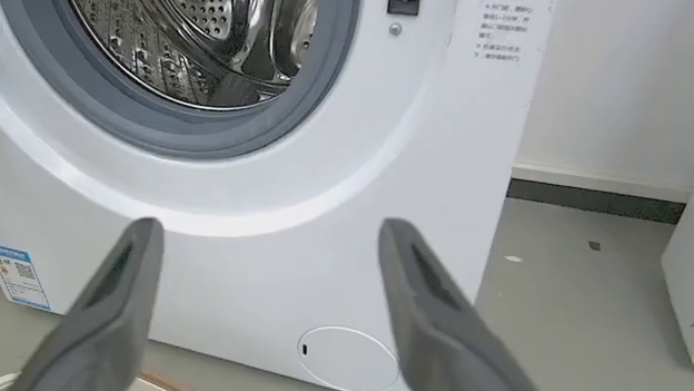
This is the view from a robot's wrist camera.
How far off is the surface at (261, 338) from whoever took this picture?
63.1 cm.
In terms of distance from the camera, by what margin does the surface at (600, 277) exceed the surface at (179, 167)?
36.4 cm.
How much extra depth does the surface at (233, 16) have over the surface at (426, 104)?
39.3 cm.
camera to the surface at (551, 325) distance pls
81.0 cm.
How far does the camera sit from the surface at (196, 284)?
60.5 cm.
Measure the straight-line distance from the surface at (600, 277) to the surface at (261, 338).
55.2 cm.
